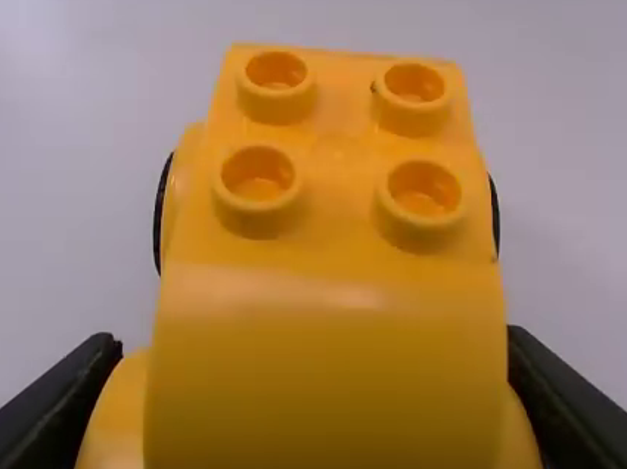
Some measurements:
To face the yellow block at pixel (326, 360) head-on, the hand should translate 0.00 m to the right and 0.03 m up.
